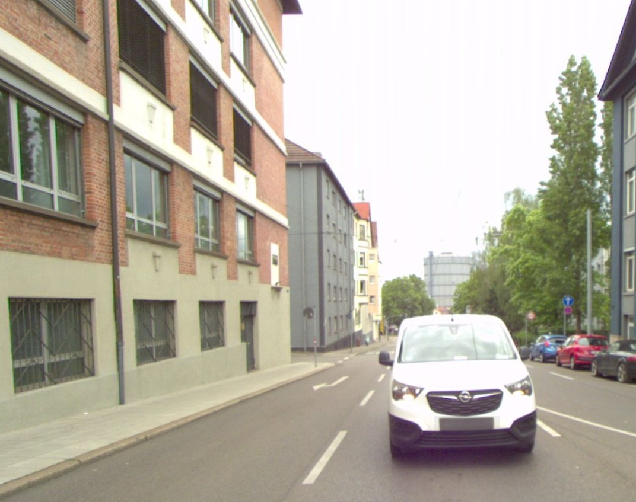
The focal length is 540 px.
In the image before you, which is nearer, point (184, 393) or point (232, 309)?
point (184, 393)

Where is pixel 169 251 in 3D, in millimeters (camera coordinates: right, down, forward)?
(-3718, 113, 15303)

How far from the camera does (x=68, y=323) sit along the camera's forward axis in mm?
11606

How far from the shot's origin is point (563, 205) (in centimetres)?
3701

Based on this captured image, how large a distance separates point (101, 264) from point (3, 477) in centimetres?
592

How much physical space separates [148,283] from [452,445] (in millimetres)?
10006

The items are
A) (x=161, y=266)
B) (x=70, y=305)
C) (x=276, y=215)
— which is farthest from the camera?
(x=276, y=215)

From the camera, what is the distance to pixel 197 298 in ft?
55.8

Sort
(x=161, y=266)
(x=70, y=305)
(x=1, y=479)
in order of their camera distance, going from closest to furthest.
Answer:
(x=1, y=479), (x=70, y=305), (x=161, y=266)

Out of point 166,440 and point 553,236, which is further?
point 553,236

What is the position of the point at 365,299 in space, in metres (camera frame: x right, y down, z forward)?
(6.12, 5.92, 64.73)

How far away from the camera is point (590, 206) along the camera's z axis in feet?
119

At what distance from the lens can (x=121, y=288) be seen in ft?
42.5

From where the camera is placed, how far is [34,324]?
1052cm

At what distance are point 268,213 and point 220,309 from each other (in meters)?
7.09

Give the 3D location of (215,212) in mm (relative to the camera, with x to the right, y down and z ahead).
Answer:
(-3261, -1189, 19897)

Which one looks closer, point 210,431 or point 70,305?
point 210,431

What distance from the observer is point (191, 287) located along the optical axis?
16604 mm

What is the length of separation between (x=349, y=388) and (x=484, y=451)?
1069 centimetres

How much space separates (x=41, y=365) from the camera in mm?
10433

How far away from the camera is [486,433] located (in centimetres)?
563

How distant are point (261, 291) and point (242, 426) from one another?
1323cm

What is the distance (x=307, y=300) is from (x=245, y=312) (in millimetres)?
18079
